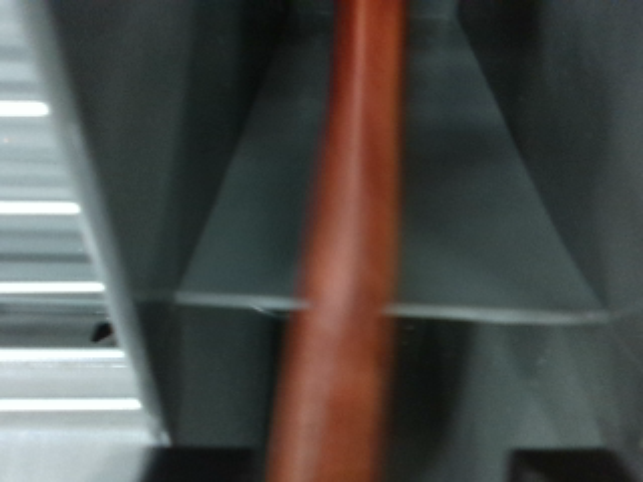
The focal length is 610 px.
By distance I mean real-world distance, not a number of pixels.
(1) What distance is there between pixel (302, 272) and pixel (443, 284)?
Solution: ~0.017m
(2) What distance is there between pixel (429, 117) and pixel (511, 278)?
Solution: ~0.039m
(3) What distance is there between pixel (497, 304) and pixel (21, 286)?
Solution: ~0.175m
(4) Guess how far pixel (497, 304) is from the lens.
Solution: ~0.069m
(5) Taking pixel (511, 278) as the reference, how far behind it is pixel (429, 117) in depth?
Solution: ~0.030m
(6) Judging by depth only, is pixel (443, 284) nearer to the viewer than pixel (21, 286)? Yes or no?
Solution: Yes
